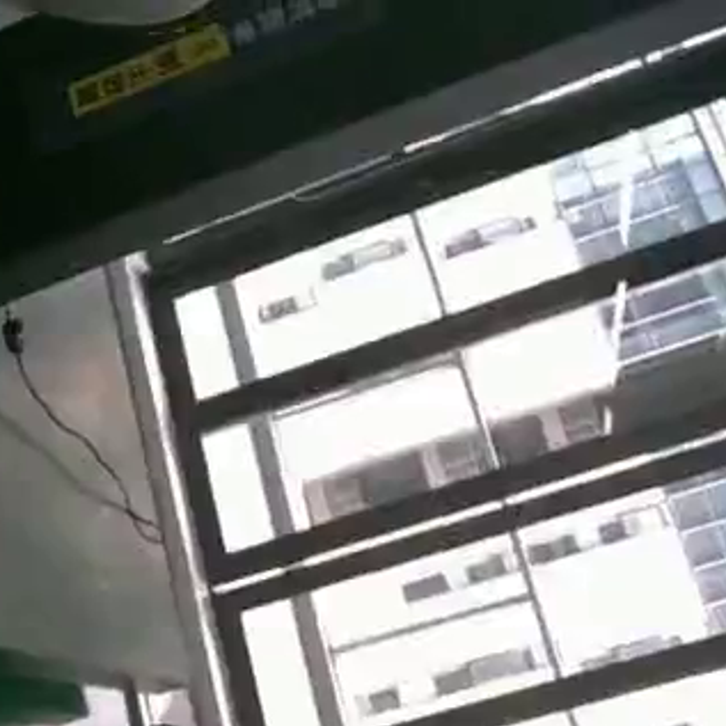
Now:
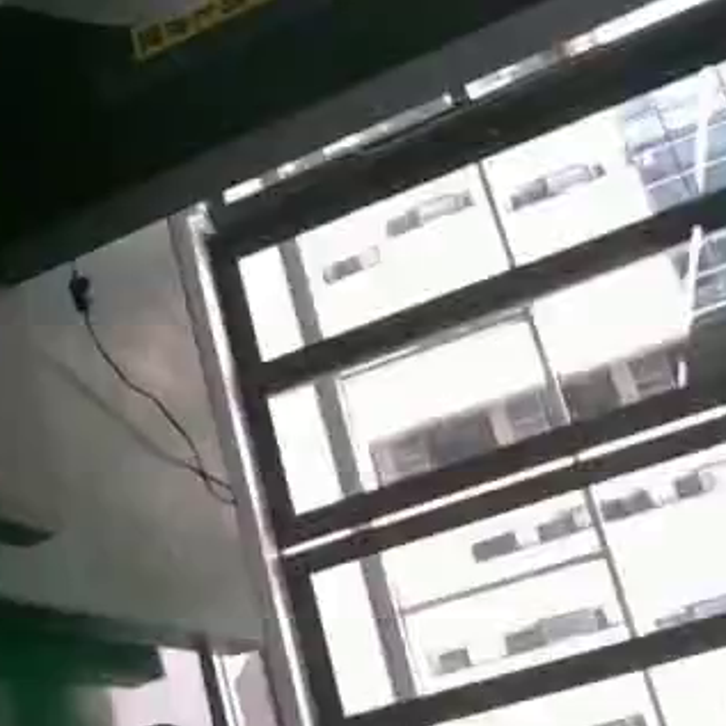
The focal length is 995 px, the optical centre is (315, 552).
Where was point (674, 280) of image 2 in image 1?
[600, 331]
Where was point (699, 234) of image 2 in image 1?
[624, 288]
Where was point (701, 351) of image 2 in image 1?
[626, 400]
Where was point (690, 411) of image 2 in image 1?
[613, 458]
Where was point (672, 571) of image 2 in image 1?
[595, 613]
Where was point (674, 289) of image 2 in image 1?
[600, 340]
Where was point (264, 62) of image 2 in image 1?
[198, 123]
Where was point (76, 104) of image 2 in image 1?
[14, 154]
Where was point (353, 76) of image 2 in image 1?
[283, 141]
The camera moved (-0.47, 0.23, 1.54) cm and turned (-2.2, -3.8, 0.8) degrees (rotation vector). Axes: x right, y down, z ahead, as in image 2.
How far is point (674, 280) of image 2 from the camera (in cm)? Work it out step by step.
Match in image 1: (600, 331)
Lens distortion: small
With the camera's turn undone = (600, 331) rotated by (2.2, 3.8, -0.8) degrees = (673, 281)
Parallax in x = 673 − 674 = -1 px, too small to triangulate
Estimated depth ≈ 272.5 cm
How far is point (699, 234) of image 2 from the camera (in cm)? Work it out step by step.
Match in image 1: (624, 288)
Lens distortion: small
With the camera's turn undone = (624, 288) rotated by (2.2, 3.8, -0.8) degrees = (698, 235)
Parallax in x = 698 − 699 = -1 px, too small to triangulate
Estimated depth ≈ 270.9 cm
